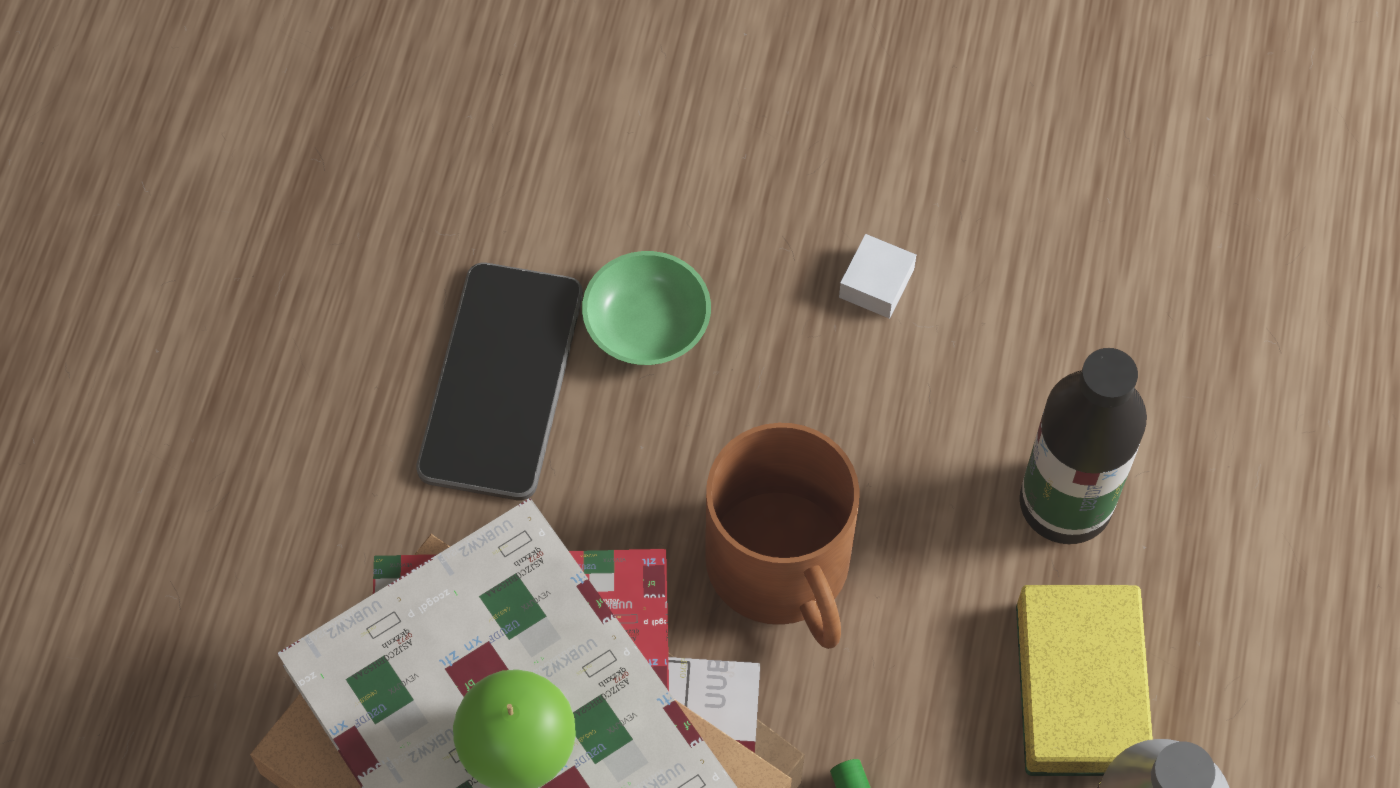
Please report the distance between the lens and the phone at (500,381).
I'd say 153cm.
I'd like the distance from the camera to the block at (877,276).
Approximately 155cm.
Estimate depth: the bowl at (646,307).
Approximately 156cm.
